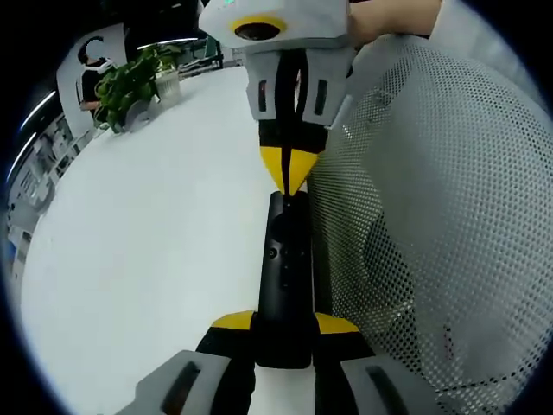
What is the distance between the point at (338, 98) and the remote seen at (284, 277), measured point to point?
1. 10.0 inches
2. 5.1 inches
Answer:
2. 5.1 inches
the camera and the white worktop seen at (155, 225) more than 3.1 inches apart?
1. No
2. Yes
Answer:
2. Yes
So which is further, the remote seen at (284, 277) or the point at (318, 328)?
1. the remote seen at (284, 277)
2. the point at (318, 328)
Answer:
1. the remote seen at (284, 277)
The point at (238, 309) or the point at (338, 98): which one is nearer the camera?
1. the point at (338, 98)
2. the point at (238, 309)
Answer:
1. the point at (338, 98)
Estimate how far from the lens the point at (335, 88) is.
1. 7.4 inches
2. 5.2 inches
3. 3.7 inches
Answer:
3. 3.7 inches
